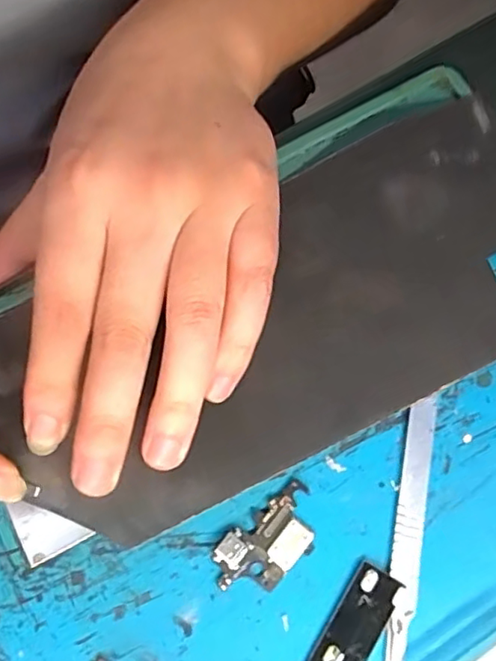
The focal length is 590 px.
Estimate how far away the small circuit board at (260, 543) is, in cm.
19.5
